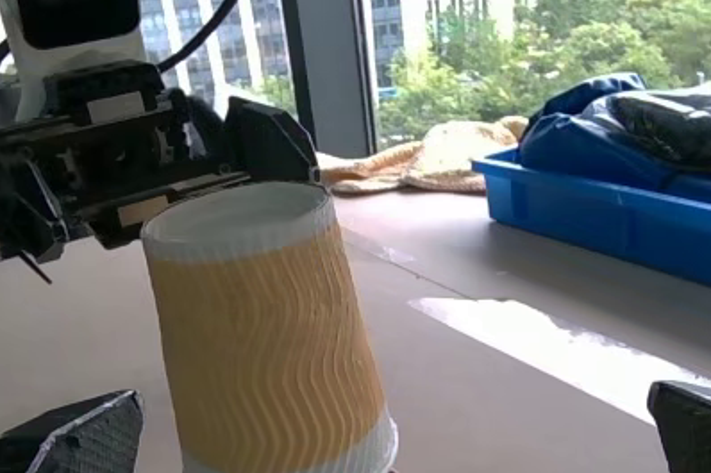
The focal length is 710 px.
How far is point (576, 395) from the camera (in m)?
0.39
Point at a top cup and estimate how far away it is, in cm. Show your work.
Location: (286, 429)
Opposite edges: (168, 374), (367, 341)
Span in pixels = √((367 − 168)² + (374 − 341)²) = 202 px
Real span ≈ 5.5 cm
Distance from the camera = focal length × real span / span in pixels = 710 × 5.5 / 202 = 19.3 cm
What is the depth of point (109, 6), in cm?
23.8
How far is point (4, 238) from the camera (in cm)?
22.1
